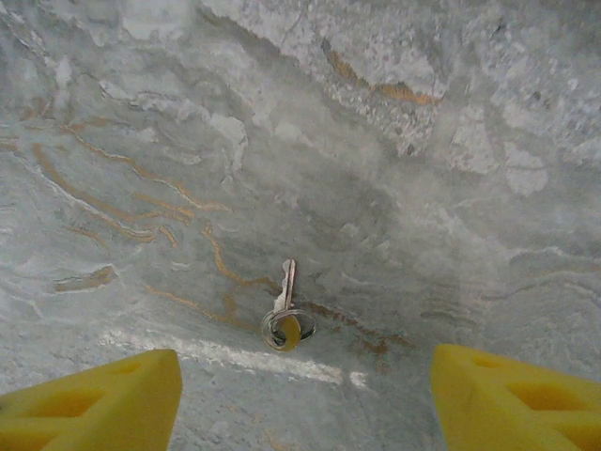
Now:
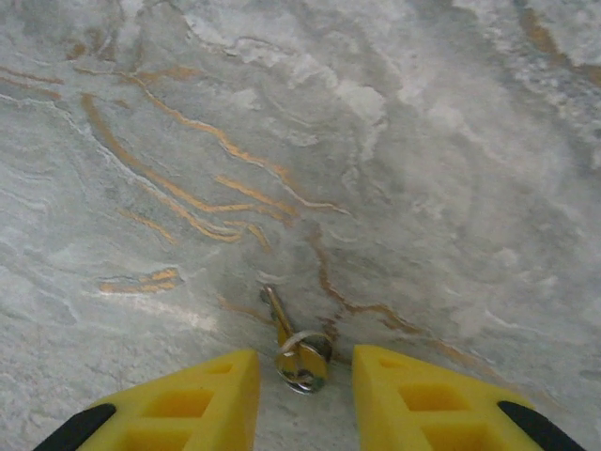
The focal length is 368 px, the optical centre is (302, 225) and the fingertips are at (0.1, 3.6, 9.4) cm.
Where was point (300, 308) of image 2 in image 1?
[205, 287]
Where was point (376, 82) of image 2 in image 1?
[236, 113]
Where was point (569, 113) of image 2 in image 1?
[374, 119]
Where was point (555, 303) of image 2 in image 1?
[392, 261]
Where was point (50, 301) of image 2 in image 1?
[19, 303]
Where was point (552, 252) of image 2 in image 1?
[382, 222]
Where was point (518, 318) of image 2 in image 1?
[367, 277]
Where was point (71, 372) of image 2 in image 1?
[39, 360]
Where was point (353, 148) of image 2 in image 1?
[227, 162]
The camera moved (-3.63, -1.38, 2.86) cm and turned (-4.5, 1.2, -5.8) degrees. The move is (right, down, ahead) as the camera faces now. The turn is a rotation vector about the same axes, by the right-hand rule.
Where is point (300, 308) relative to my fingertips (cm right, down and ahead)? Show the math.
Match in image 1: (205, 287)
Lens distortion: small
Without the rotation = (205, 287) rotated by (4.5, -1.2, 5.8) degrees = (193, 247)
Disparity in x = 193 - 300 = -107 px
Pixels from centre = 193 - 302 = -109 px
Depth = (focal length * move right - pixels from centre * move ahead) / disparity = (368 * (-3.63) - (-109) * 2.86) / (-107) = (-1335.84 - (-311.74)) / (-107) = -1024.1 / (-107) = 9.6 cm
Right of the camera = (x - centre x) * depth / focal length = (300 - 302) * 9.6 / 368 = -0.1 cm
Down from the camera = (y - centre y) * depth / focal length = (308 - 225) * 9.6 / 368 = 2.2 cm
From the fingertips = (right, down, depth) - fingertips = (-0.1, 2.2, 9.6) - (0.1, 3.6, 9.4) = (-0.2, -1.4, 0.2) cm
Between the fingers? maybe
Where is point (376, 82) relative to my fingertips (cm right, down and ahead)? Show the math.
Match in image 1: (236, 113)
Lens distortion: small
Without the rotation = (236, 113) rotated by (4.5, -1.2, 5.8) degrees = (240, 73)
Disparity in x = 240 - 376 = -136 px
Pixels from centre = 240 - 302 = -62 px
Depth = (focal length * move right - pixels from centre * move ahead) / disparity = (368 * (-3.63) - (-62) * 2.86) / (-136) = (-1335.84 - (-177.32)) / (-136) = -1158.52 / (-136) = 8.5 cm
Right of the camera = (x - centre x) * depth / focal length = (376 - 302) * 8.5 / 368 = 1.7 cm
Down from the camera = (y - centre y) * depth / focal length = (82 - 225) * 8.5 / 368 = -3.3 cm
From the fingertips = (right, down, depth) - fingertips = (1.7, -3.3, 8.5) - (0.1, 3.6, 9.4) = (1.6, -6.9, -0.9) cm
Between the fingers? no
